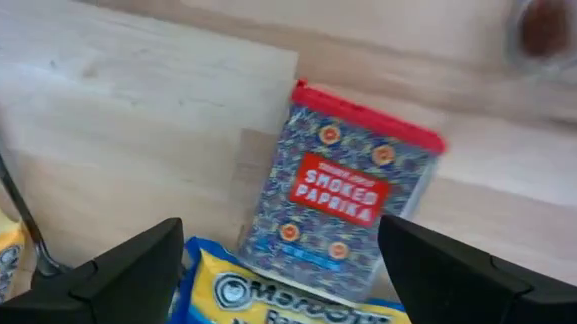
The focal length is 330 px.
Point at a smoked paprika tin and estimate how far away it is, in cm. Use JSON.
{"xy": [354, 156], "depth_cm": 12.4}
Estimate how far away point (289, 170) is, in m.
0.13
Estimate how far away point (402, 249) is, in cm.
10.3
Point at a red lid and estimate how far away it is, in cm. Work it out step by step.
Position in the image: (356, 114)
Endpoints: (294, 89), (444, 149)
Span in the image = sqrt((444 - 294)^2 + (149 - 89)^2) = 162 px
Real span: about 6.1 cm
Distance = focal length * real span / span in the image = 330 * 6.1 / 162 = 12.4 cm
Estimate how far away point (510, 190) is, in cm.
17.1
